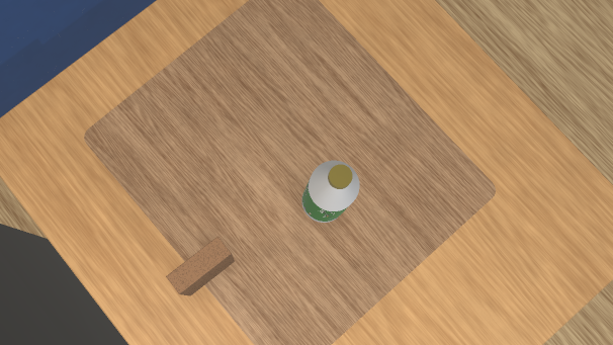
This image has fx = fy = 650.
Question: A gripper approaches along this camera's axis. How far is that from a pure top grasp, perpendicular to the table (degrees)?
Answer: 12 deg

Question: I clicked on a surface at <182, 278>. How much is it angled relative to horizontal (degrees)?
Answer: 0 deg

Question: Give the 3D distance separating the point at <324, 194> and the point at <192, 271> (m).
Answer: 0.200 m

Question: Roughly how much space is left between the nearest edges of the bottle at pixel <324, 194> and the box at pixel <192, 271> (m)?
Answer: 0.134 m

